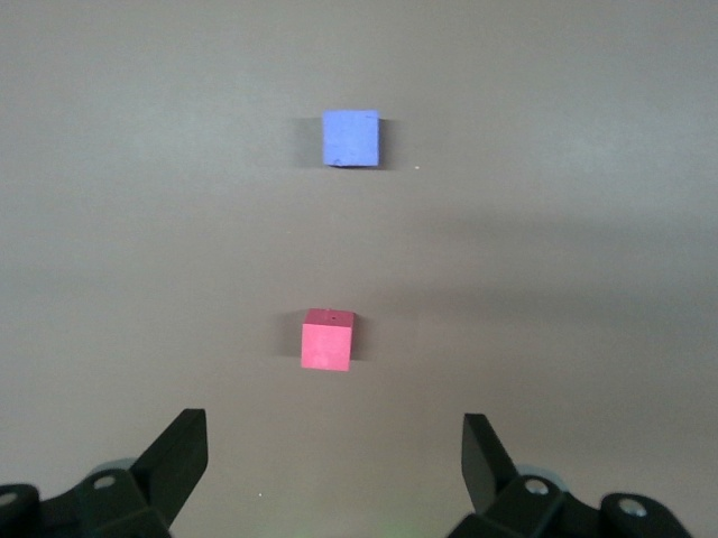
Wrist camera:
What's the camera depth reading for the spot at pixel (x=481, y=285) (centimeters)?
57.7
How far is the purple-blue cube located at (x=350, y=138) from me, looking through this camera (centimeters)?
48.4
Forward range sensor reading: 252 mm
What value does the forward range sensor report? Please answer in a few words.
252 mm
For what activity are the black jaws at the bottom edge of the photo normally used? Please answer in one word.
Gripping
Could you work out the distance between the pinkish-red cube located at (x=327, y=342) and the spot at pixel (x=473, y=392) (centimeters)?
23.0
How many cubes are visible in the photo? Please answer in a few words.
Two cubes
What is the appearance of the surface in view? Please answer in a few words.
A plain, smooth greyish surface
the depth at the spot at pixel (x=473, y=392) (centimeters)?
61.2
